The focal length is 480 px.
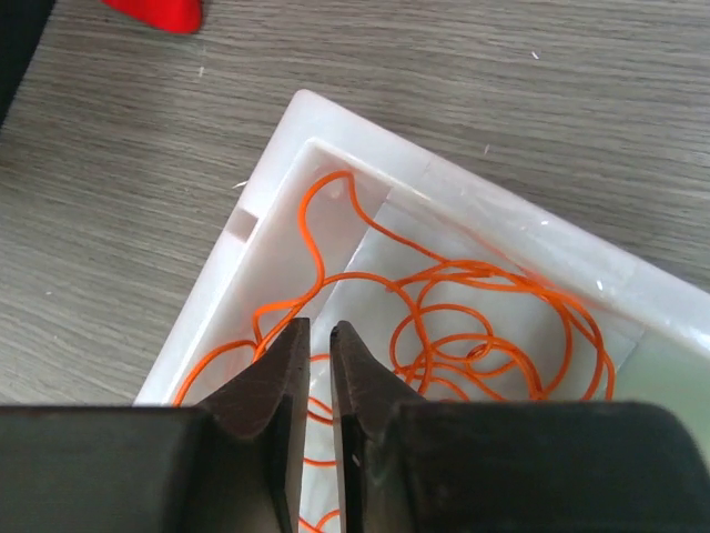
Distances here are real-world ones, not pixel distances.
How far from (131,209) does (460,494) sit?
222 millimetres

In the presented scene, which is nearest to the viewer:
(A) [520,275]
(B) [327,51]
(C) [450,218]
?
(C) [450,218]

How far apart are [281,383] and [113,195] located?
6.78 inches

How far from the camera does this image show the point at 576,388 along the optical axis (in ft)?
0.53

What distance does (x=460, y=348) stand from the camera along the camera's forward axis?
17.0 centimetres

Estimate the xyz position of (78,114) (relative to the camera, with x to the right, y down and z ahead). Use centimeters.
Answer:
(-13.6, -7.5, 22.8)

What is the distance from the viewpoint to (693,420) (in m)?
0.10

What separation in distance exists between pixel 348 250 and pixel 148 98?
0.408 ft

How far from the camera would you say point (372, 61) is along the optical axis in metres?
0.19

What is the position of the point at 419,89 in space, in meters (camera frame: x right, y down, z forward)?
(0.024, -0.067, 0.183)

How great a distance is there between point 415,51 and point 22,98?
20.3 centimetres

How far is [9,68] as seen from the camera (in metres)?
0.24

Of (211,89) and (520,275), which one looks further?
(211,89)

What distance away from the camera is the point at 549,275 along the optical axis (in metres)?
0.10

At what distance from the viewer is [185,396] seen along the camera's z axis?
119mm

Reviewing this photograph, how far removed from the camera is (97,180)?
22.4cm

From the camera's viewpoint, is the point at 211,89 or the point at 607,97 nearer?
the point at 607,97

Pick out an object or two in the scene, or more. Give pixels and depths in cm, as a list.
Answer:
- white tray (230,255): 11.5 cm
